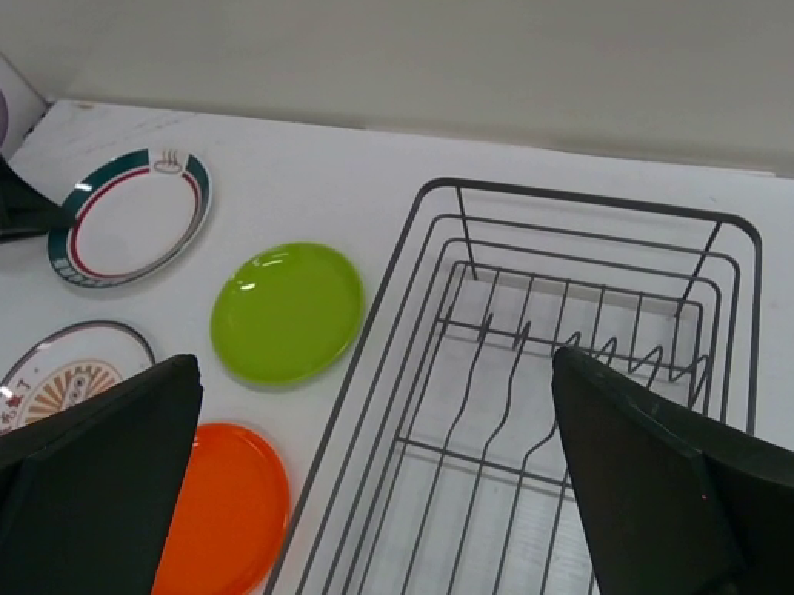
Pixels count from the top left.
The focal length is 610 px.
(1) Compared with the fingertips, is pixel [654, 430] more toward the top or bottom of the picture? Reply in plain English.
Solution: Pixel [654, 430] is nearer the bottom of the picture than the fingertips.
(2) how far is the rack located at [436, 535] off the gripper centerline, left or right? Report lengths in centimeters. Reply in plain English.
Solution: Around 3.5 centimetres right.
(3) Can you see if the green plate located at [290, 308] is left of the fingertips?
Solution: yep
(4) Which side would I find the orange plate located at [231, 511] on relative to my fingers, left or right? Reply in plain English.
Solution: Easy: left.
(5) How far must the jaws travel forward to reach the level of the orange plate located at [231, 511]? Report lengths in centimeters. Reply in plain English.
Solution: 9.5 centimetres in the pointing direction.
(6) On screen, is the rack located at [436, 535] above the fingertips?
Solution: Nope.
